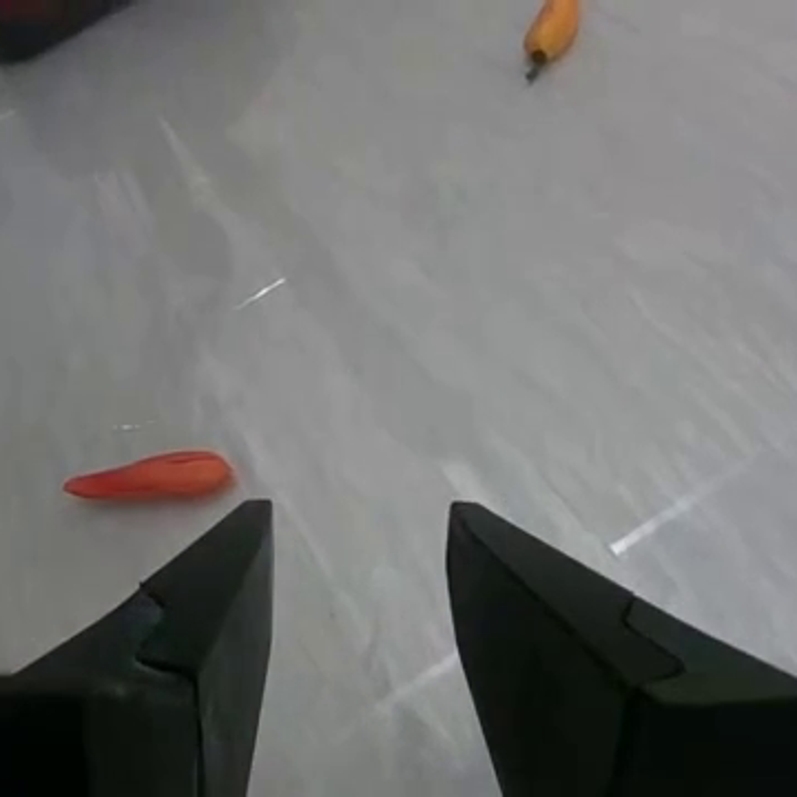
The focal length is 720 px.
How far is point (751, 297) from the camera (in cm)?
23.8
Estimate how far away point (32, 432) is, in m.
0.28
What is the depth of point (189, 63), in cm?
38.1
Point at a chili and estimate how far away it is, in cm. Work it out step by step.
Position in the image: (151, 474)
Edge pixels: (74, 477), (233, 477)
Apparent span = 233 - 74 = 159 px
True span ≈ 5.8 cm
Depth = focal length · true span / apparent span = 720 · 5.8 / 159 = 26.3 cm
